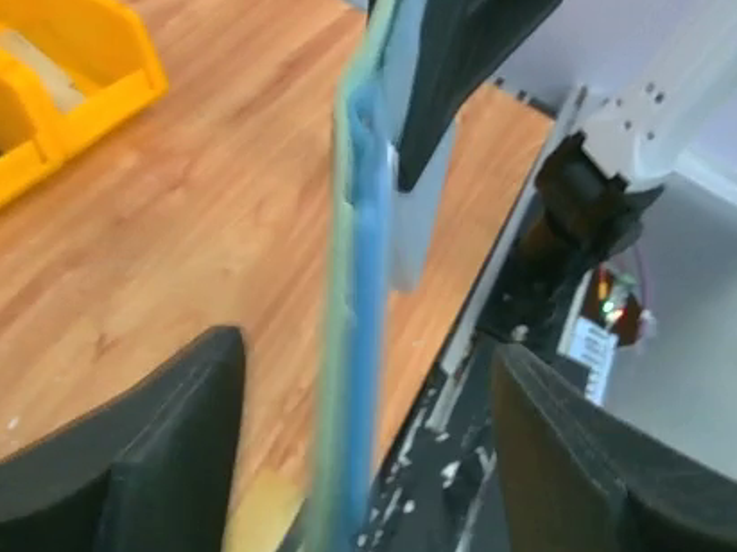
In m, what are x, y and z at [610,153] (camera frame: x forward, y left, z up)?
(0.569, -0.179, 0.091)

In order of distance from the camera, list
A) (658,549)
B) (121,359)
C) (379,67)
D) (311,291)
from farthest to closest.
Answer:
(311,291)
(121,359)
(379,67)
(658,549)

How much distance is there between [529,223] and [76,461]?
67.5 centimetres

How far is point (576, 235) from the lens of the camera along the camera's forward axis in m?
0.611

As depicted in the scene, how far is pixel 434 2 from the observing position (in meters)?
0.151

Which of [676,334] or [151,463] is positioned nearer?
[151,463]

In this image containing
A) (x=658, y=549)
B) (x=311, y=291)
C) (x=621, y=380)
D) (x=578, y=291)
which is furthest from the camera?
(x=578, y=291)

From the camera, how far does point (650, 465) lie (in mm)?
86

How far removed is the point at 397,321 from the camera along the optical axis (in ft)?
2.017

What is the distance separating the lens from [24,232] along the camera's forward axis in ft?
1.823

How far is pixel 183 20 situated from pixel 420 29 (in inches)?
25.97

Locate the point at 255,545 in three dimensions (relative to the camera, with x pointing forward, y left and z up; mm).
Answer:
(477, 69, -165)

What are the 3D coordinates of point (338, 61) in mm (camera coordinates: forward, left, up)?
(789, 31, 220)

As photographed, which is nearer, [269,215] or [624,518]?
[624,518]

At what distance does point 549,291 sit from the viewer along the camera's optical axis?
0.675 m

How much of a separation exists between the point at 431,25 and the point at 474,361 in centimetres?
48.3

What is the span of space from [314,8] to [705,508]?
0.827 meters

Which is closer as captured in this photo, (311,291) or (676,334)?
(311,291)

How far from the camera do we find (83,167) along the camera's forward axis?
0.606 m

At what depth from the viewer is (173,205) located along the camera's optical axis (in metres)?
0.611

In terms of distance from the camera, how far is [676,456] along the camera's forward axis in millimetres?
88

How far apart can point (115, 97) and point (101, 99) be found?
0.016 m

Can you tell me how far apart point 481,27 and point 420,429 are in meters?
0.415
